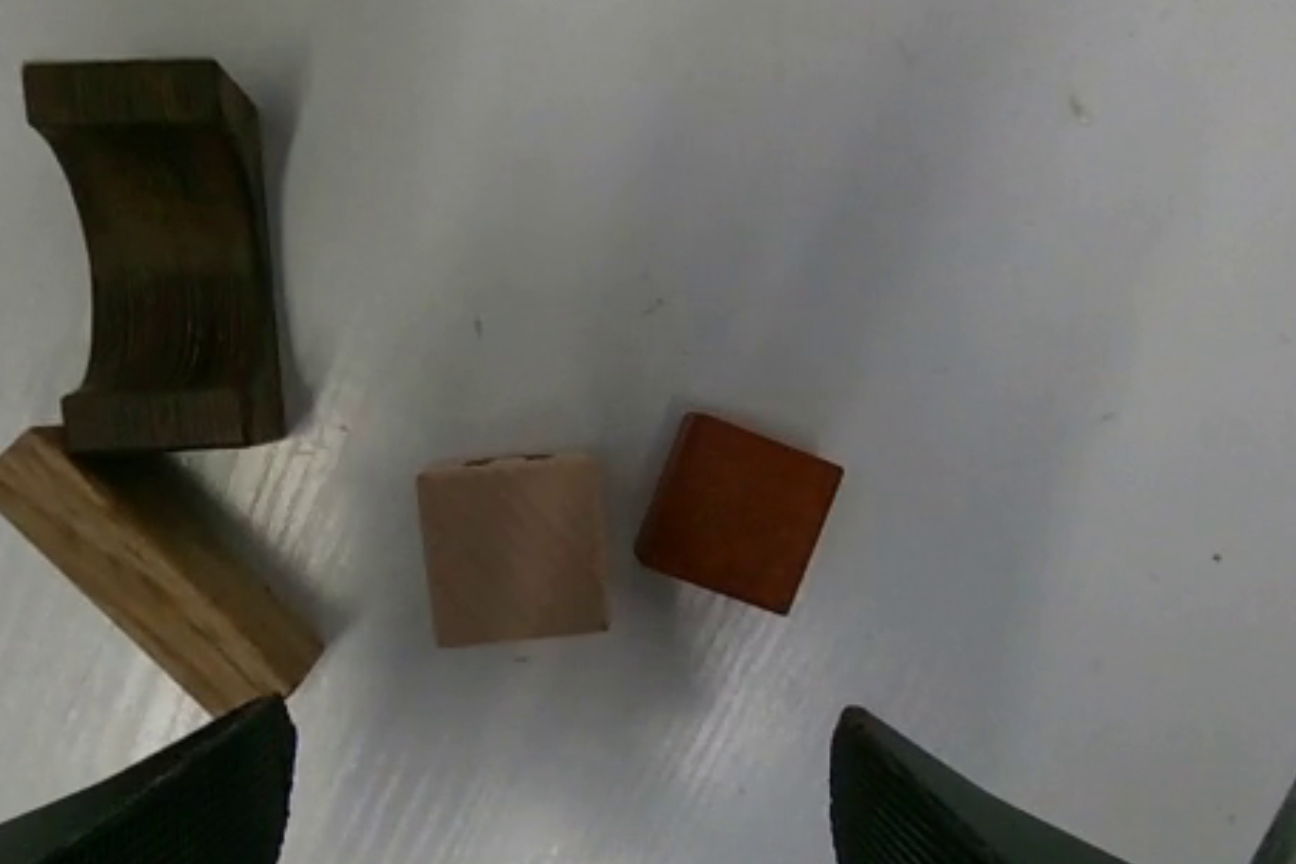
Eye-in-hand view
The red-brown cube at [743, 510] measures 3.2 centimeters across.
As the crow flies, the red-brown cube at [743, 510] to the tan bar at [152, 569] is 10.2 centimeters.
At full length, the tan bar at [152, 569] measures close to 5.8 centimeters.
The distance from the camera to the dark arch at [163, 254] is 18.6 centimeters.
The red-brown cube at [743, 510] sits 20.3 centimeters from the camera.
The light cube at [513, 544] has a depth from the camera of 18.6 centimeters.
